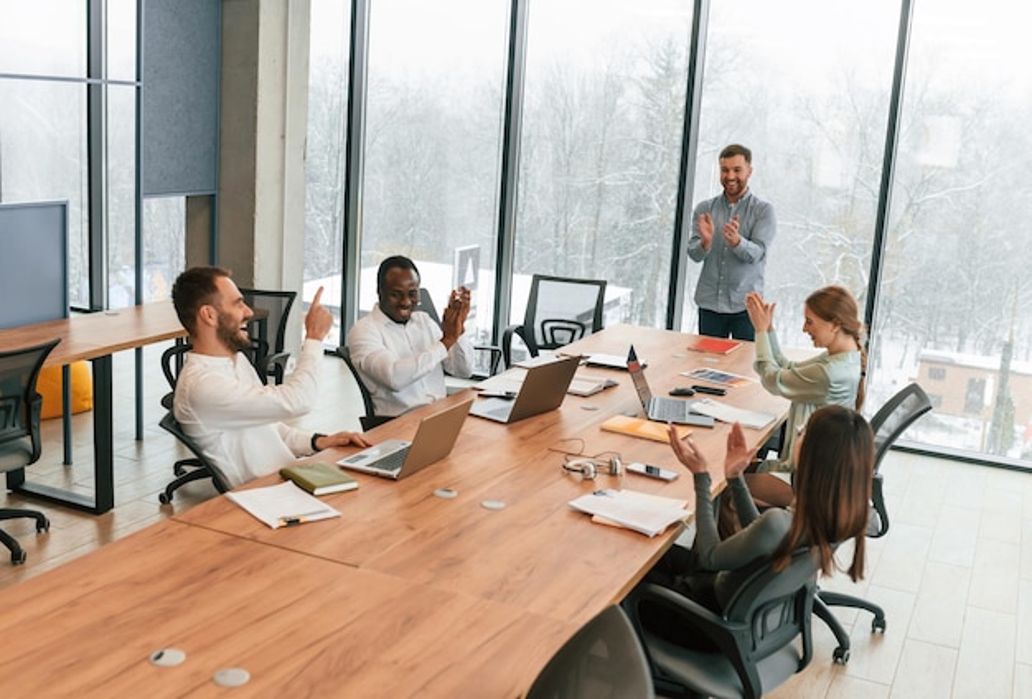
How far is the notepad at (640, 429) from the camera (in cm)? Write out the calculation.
Opposite edges: (604, 421), (683, 437)
Real span ≈ 30.9 cm
Span in the image = √((683 − 604)² + (437 − 421)²) = 81 px
Focal length ≈ 1180 px
Depth = focal length × real span ÷ span in the image = 1180 × 30.9 ÷ 81 = 450.1 cm
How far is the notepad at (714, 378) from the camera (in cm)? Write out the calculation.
Opposite edges: (686, 371), (750, 383)
Real span ≈ 30.4 cm
Span in the image = √((750 − 686)² + (383 − 371)²) = 65 px
Depth = focal length × real span ÷ span in the image = 1180 × 30.4 ÷ 65 = 551.9 cm
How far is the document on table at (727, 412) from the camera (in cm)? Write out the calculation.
Opposite edges: (691, 404), (769, 424)
Real span ≈ 33.1 cm
Span in the image = √((769 − 691)² + (424 − 404)²) = 81 px
Depth = focal length × real span ÷ span in the image = 1180 × 33.1 ÷ 81 = 482.2 cm
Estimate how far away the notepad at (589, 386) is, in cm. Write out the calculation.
Opposite edges: (571, 380), (617, 385)
Real span ≈ 20.4 cm
Span in the image = √((617 − 571)² + (385 − 380)²) = 46 px
Depth = focal length × real span ÷ span in the image = 1180 × 20.4 ÷ 46 = 523.3 cm
